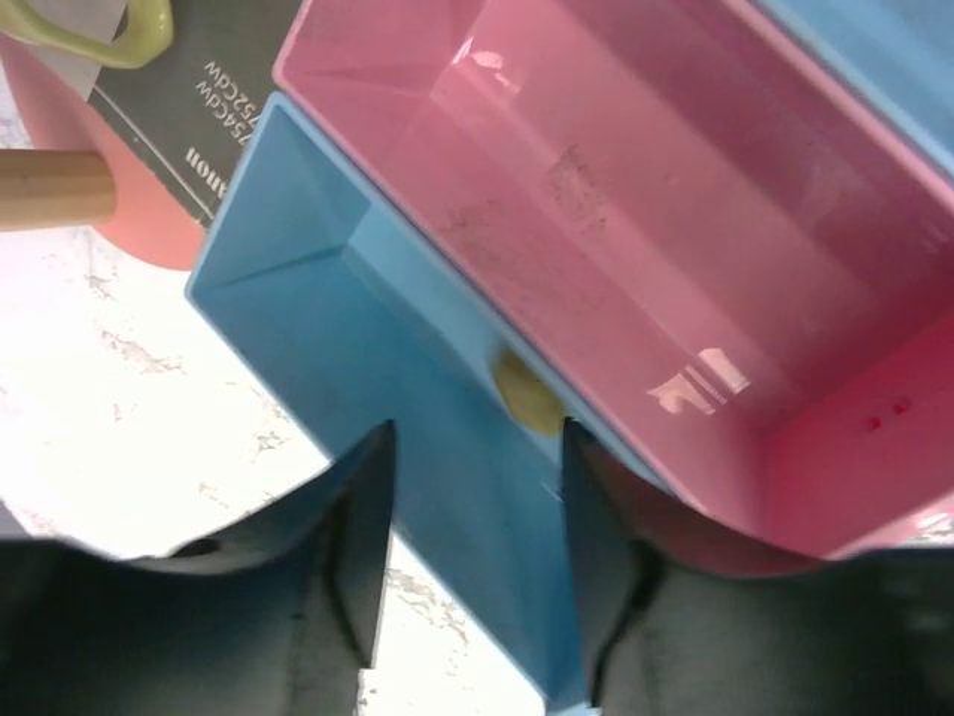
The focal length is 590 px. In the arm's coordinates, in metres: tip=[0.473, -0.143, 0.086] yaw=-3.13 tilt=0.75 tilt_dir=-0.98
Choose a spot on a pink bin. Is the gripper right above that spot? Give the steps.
Pink bin: pixel (713, 239)
Spot straight below the gripper: (566, 366)
Offset right in the image ~ 0.045 m
Offset up in the image ~ 0.045 m
Image right, in the arm's axes = (cos(yaw), sin(yaw)) = (cos(-3.13), sin(-3.13)) = (-1.000, -0.012)
Image up, in the arm's axes = (-sin(yaw), cos(yaw)) = (0.012, -1.000)
Move = offset right * image right + offset up * image up = 0.045 * (-1.000, -0.012) + 0.045 * (0.012, -1.000) = (-0.044, -0.046) m
New position = tip + move = (0.473, -0.143) + (-0.044, -0.046) = (0.429, -0.189) m
Distance to move = sqrt((-0.044)**2 + (-0.046)**2) = 0.064 m
Lined up (within 0.02 m)? 0.064 >= 0.02, so no
